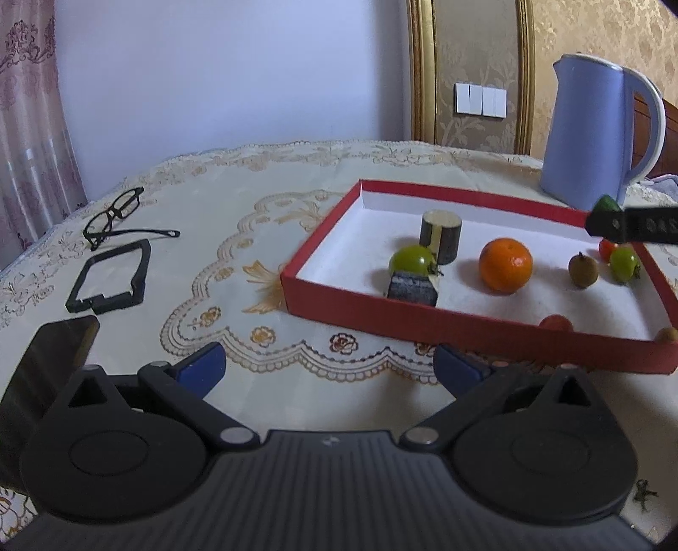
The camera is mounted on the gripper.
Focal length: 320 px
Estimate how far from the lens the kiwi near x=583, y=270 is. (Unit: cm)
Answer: 20.0 cm
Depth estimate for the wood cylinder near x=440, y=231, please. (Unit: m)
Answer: 0.233 m
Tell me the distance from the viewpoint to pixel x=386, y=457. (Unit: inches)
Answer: 2.2 in
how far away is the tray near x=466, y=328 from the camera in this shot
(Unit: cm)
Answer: 16.2 cm
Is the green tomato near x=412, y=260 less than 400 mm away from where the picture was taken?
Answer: yes
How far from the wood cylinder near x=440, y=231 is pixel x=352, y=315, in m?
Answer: 0.101 m
